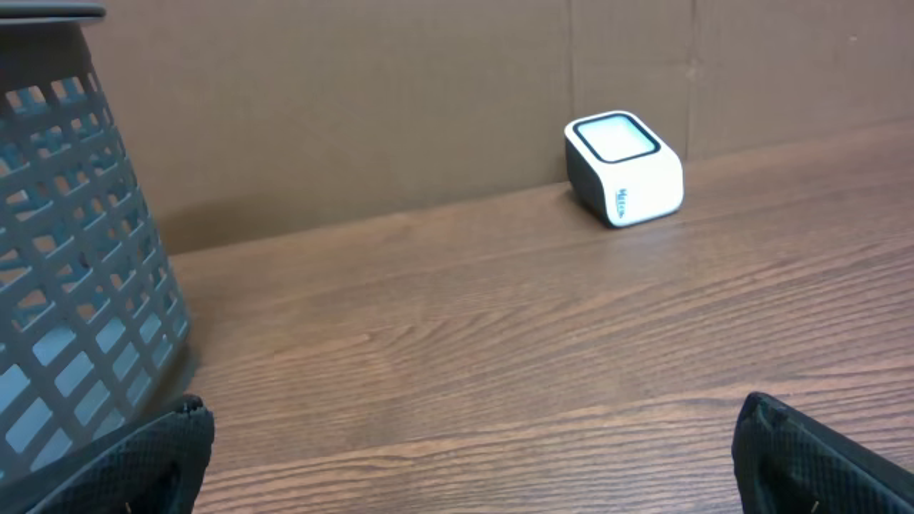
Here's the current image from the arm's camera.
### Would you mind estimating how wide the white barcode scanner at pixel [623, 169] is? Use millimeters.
That'd be about 121 millimeters.

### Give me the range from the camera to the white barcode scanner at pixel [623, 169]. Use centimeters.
About 46.5 centimeters.

